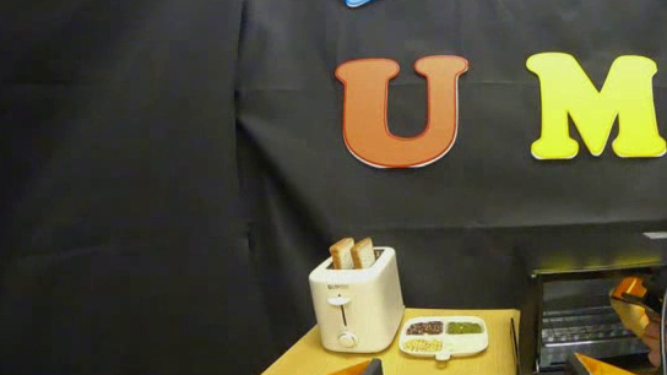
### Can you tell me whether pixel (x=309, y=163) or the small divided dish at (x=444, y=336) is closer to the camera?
the small divided dish at (x=444, y=336)

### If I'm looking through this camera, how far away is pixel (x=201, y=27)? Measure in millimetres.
795 millimetres

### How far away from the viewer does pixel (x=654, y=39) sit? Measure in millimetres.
638 millimetres

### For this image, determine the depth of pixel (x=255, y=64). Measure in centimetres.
90.7 centimetres

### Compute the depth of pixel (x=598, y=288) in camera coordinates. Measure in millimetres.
432 millimetres

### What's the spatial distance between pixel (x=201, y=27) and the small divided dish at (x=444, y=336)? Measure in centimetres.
86.3 centimetres

